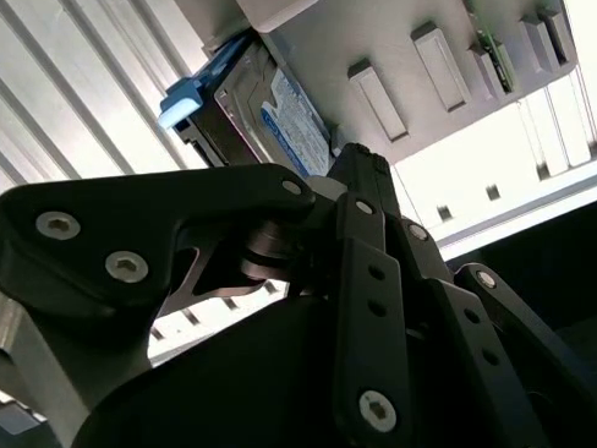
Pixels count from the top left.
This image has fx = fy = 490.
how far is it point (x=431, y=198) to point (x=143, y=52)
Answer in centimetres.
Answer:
about 23.2 cm
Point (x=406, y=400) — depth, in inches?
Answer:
about 2.7 in
